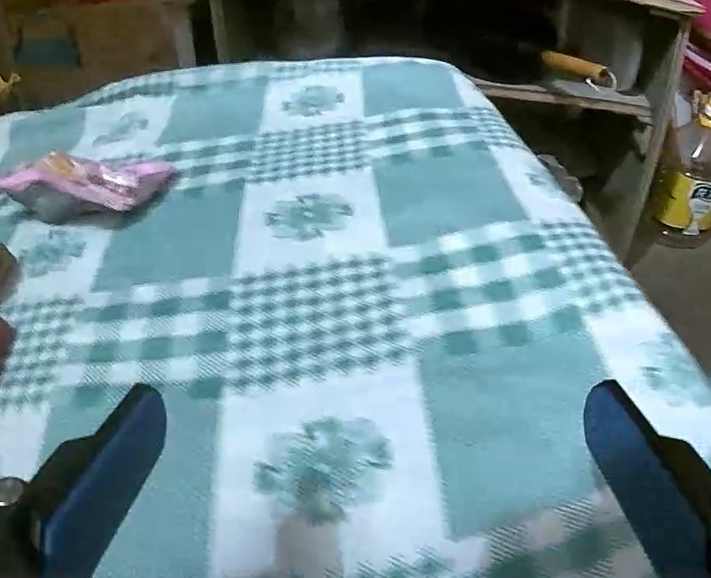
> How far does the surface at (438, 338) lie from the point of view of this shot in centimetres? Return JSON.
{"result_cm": 22.0}
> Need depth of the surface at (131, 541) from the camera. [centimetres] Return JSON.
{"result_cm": 15.6}
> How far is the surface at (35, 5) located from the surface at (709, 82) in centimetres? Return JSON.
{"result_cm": 148.3}
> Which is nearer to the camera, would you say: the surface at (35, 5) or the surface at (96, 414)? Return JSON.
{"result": "surface at (96, 414)"}
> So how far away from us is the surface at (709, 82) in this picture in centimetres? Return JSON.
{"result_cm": 95.6}
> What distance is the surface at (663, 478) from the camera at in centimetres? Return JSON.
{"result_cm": 7.3}
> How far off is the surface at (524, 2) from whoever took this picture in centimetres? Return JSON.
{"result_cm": 79.9}
